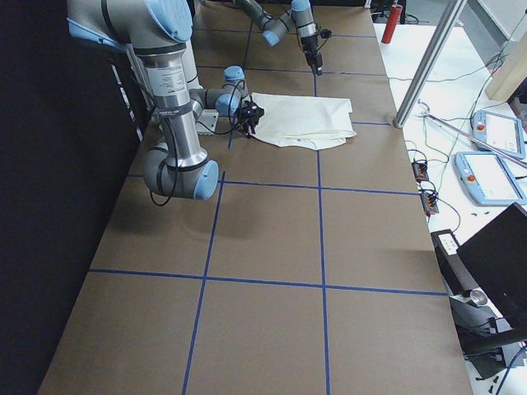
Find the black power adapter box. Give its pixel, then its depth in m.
(458, 278), 1.065 m
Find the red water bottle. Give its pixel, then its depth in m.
(392, 22), 1.946 m
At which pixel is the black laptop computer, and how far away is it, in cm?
(495, 257), 87.4 cm
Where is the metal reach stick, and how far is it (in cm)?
(468, 134), 153.2 cm
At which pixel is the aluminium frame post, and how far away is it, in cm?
(452, 14), 101.7 cm
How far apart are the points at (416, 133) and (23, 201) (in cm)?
164.0
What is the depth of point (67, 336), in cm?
92.0
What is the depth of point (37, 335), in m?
0.878
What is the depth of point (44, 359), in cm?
90.8
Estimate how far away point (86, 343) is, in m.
0.907
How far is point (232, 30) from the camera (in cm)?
195.1
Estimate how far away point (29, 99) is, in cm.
77.4
